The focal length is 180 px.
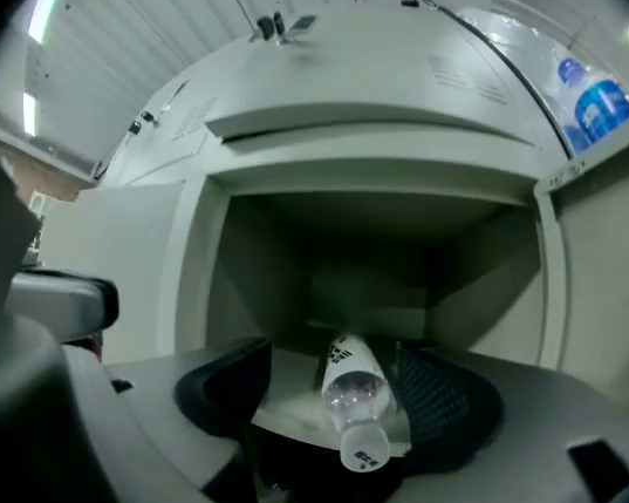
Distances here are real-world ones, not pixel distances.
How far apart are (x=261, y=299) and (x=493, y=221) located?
34.1 centimetres

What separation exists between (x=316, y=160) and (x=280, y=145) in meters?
0.031

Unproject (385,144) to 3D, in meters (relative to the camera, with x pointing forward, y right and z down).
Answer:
(0.090, 0.041, -0.063)

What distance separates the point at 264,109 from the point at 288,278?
0.300 m

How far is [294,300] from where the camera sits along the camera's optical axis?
1.288ft

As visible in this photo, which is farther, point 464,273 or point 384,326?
point 384,326

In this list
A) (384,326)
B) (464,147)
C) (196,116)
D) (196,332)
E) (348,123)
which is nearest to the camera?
(464,147)

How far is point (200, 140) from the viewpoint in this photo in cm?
14.9

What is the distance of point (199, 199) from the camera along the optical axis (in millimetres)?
127

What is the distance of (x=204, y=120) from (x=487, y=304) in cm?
35.5

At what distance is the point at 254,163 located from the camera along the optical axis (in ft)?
0.378

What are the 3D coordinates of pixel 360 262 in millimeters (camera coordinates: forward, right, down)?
(482, 128, 30)

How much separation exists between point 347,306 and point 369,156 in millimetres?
438

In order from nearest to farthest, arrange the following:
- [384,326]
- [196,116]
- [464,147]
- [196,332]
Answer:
[464,147]
[196,332]
[196,116]
[384,326]

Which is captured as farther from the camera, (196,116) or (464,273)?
(464,273)

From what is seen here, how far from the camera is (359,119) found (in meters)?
0.097

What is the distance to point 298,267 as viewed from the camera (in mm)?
408

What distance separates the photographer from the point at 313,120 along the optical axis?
0.104 m

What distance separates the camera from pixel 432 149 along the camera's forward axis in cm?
8.1

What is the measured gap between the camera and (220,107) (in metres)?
0.111

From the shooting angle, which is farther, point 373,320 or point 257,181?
point 373,320

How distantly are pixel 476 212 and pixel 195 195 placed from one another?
0.991 ft

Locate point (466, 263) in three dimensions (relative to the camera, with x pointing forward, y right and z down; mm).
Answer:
(227, 246, 19)
